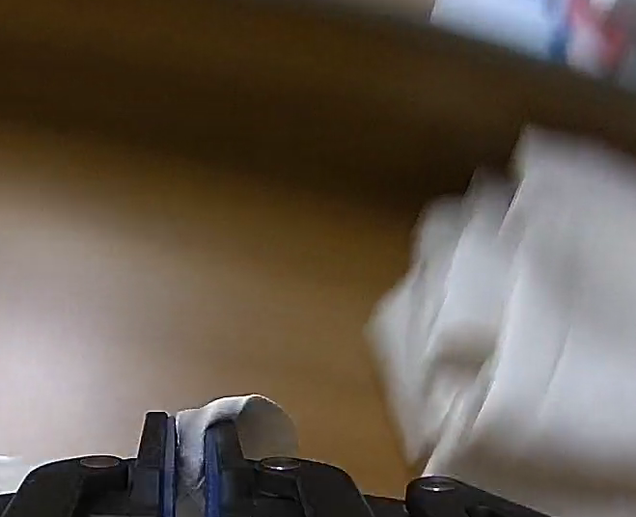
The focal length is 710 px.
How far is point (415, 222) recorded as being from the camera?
0.48 meters

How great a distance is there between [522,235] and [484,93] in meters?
0.09

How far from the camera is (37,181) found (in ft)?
1.45

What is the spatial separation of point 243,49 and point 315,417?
212 mm

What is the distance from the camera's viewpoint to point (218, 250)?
44.1 centimetres

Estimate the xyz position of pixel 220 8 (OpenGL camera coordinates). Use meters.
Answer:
(-0.050, 0.137, -0.379)

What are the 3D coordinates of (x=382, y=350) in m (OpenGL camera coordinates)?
(0.038, -0.053, -0.422)

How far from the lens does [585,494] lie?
0.34 m

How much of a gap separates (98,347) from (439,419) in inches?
7.55

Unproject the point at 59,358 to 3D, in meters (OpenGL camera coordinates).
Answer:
(-0.144, -0.057, -0.387)

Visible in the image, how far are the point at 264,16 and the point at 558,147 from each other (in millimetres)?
185

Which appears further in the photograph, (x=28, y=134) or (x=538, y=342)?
(x=28, y=134)

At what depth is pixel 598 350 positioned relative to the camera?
1.085 ft

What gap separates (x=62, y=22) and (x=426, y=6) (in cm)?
21.0

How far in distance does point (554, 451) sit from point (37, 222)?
32.6 centimetres

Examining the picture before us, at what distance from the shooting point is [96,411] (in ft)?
1.24

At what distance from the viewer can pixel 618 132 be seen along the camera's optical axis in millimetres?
414

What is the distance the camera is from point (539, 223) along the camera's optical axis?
369mm

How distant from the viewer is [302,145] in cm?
45.2
